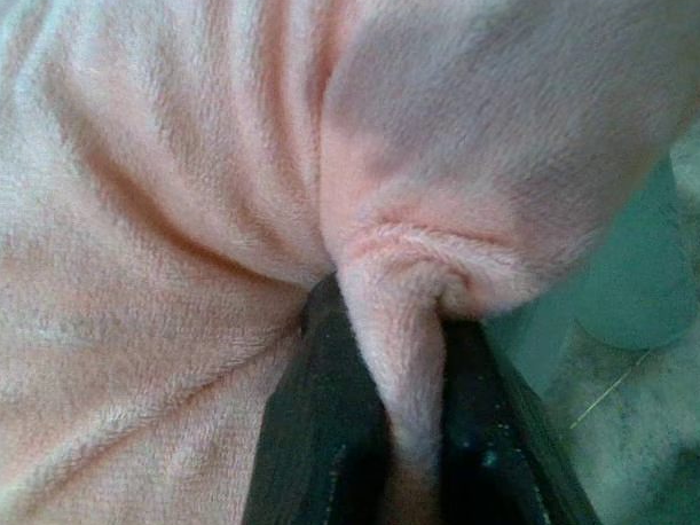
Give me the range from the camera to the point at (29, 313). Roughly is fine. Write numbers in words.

three inches

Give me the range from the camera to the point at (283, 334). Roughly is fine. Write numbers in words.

four inches

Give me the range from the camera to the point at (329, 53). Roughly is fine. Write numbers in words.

three inches

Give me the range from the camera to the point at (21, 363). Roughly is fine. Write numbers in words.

three inches

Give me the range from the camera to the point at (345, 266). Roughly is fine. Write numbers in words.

three inches

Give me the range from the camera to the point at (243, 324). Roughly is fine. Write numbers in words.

three inches

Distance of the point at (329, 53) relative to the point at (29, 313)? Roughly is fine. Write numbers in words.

three inches

